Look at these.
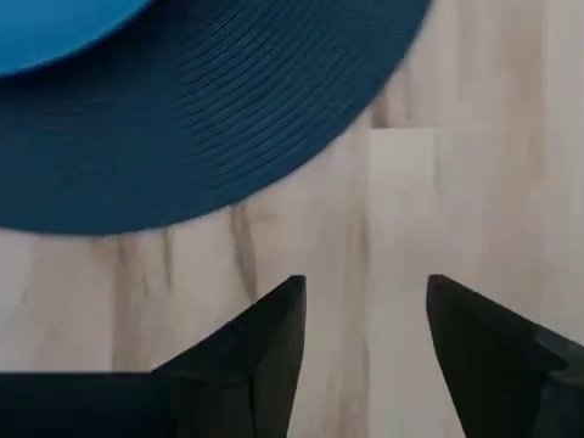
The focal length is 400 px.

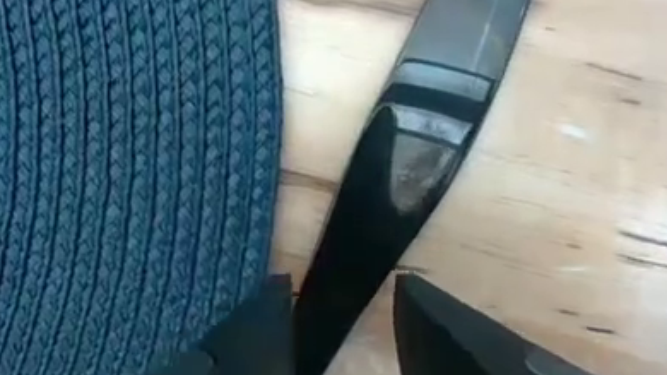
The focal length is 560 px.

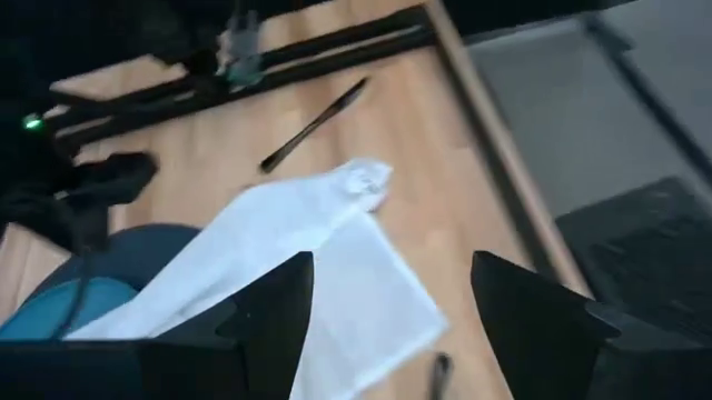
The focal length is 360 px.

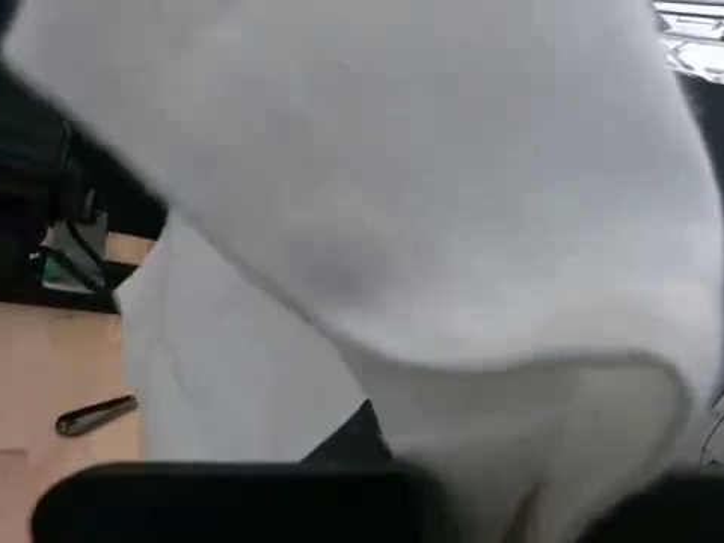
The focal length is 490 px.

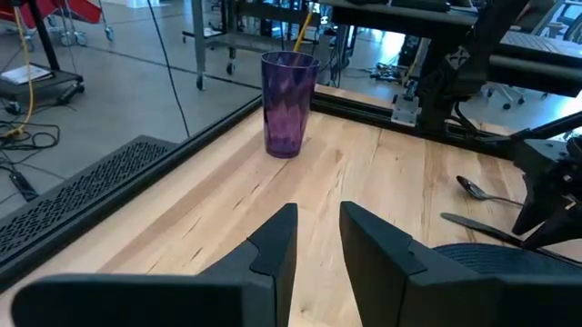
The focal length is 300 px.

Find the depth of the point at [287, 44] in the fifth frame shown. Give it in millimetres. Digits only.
2976

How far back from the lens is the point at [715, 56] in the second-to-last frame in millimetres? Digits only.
2958

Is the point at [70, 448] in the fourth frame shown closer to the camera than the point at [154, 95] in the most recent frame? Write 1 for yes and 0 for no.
1

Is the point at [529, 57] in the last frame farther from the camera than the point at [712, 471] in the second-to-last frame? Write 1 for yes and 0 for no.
1

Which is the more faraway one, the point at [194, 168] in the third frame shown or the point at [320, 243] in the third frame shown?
point at [194, 168] in the third frame shown

